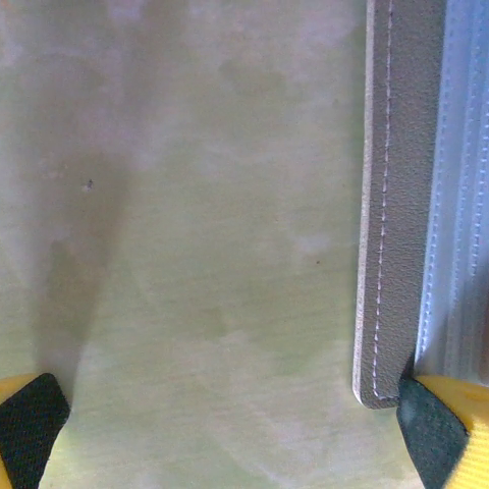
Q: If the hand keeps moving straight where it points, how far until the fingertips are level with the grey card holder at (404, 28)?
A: 0.6 in.
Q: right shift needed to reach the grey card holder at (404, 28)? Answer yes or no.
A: Yes.
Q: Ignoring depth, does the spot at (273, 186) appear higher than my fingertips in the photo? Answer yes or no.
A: Yes.
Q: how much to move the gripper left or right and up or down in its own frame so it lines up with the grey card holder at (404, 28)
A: Right by 1.2 in, up by 2.8 in.
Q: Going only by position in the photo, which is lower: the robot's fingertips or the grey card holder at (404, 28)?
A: The robot's fingertips.
